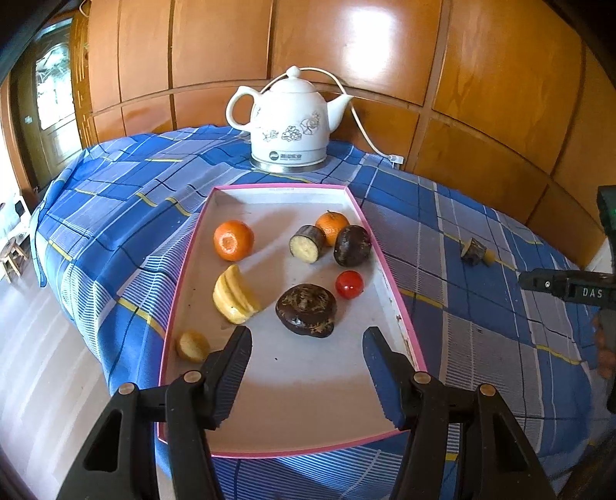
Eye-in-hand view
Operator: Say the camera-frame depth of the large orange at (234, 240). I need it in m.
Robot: 0.220
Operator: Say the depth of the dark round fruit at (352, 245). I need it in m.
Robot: 0.227
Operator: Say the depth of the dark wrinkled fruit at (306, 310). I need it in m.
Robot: 0.178
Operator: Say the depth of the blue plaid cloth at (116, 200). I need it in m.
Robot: 0.328
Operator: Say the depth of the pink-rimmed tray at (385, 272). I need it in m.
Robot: 0.214
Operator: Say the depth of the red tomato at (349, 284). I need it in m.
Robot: 0.207
